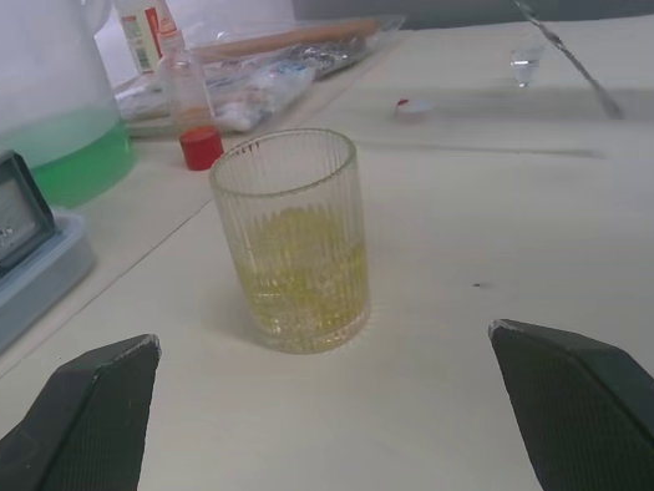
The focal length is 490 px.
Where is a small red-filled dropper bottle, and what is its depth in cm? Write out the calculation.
Location: (182, 75)
Opposite edges: (164, 91), (205, 79)
Size in the image = √((205 − 164)² + (91 − 79)²) = 43 px
Real size ≈ 3.7 cm
Depth = focal length × real size ÷ size in the image = 490 × 3.7 ÷ 43 = 42.2 cm
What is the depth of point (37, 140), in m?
0.407
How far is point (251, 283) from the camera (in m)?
0.236
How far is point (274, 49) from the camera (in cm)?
65.4
